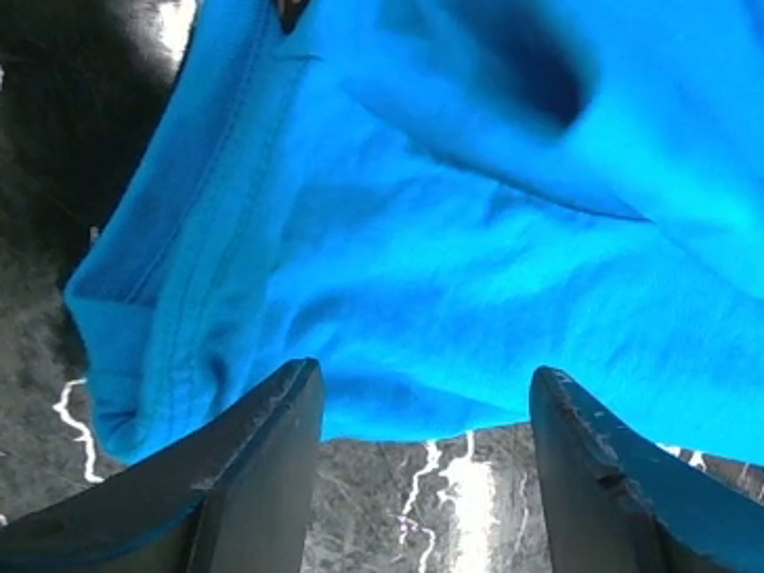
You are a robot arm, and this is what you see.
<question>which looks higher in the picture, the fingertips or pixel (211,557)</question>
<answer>The fingertips.</answer>
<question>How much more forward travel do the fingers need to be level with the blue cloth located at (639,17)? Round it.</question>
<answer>Approx. 10 cm.</answer>
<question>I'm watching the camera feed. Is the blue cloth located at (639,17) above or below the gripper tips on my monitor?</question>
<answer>Above.</answer>
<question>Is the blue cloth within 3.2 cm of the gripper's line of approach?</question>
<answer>No.</answer>
